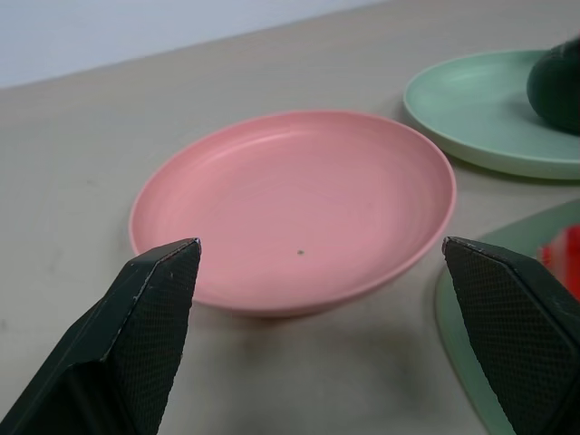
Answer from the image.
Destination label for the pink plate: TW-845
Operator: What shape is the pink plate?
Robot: It is round, with a slightly raised rim.
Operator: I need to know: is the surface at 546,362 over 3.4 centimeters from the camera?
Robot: Yes.
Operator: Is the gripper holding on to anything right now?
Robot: No, nothing between its fingers
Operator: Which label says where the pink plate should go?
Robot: TW-845
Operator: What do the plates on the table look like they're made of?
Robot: They seem to be made of smooth plastic.
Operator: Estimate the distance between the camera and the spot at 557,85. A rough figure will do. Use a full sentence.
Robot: The distance between the camera and the spot at 557,85 comes out to 24 centimeters.
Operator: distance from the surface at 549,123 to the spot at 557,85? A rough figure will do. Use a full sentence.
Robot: The spot at 557,85 lies at a distance from the surface at 549,123 of about 4 centimeters.
